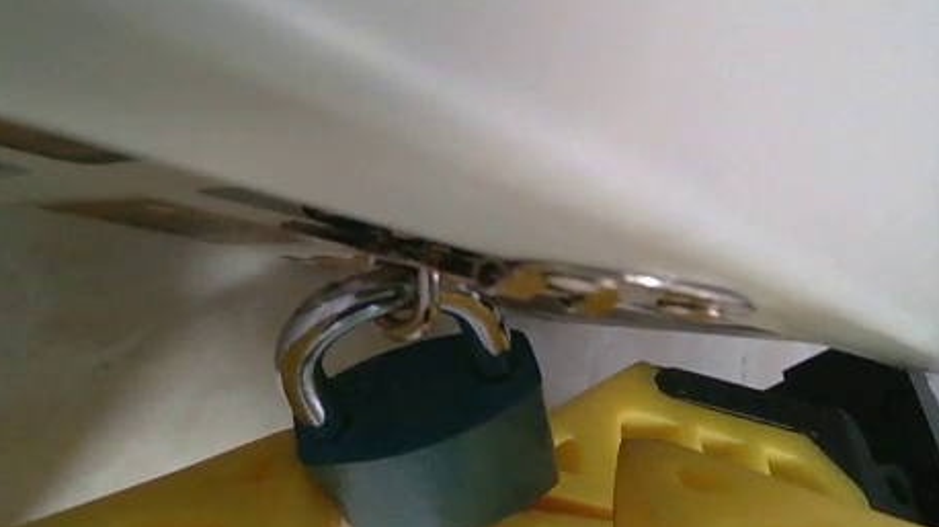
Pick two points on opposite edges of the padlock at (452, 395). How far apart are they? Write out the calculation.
Real size: about 2.6 cm
Edges: (295, 432), (540, 375)
Size in pixels = sqrt((540 - 295)^2 + (432 - 375)^2) = 252 px
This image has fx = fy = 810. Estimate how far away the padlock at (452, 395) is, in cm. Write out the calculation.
Distance = focal length * real size / size in pixels = 810 * 2.6 / 252 = 8.4 cm
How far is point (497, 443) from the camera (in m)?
0.080
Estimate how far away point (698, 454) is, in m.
0.084
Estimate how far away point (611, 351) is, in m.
0.202
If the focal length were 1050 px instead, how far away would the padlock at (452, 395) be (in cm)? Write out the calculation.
Distance = focal length * real size / size in pixels = 1050 * 2.6 / 252 = 10.8 cm
